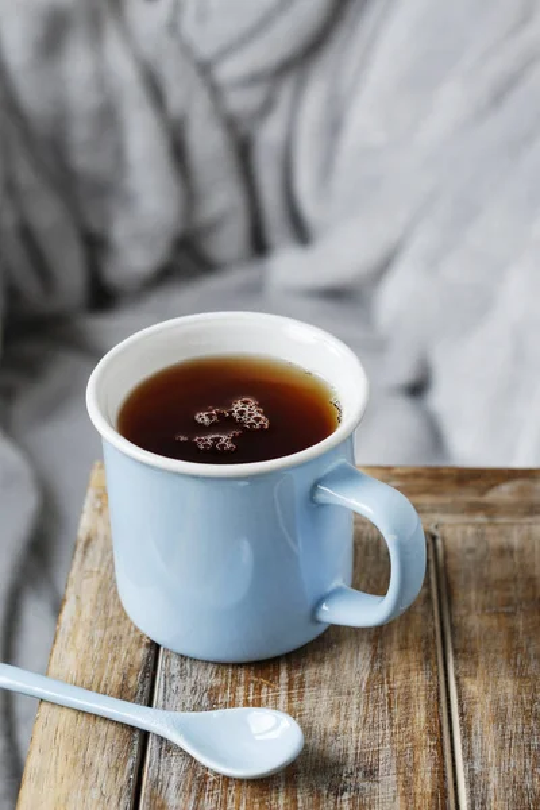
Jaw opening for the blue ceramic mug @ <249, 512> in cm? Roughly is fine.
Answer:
8 centimetres
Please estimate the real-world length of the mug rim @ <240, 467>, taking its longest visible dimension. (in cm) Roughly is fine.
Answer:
8 centimetres
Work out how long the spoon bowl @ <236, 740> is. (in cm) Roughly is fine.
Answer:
4 centimetres
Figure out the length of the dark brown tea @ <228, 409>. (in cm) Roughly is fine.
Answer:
7 centimetres
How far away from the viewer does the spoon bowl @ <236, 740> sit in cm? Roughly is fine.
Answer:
48 centimetres
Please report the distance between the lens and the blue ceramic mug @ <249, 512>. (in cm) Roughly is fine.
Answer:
47 centimetres
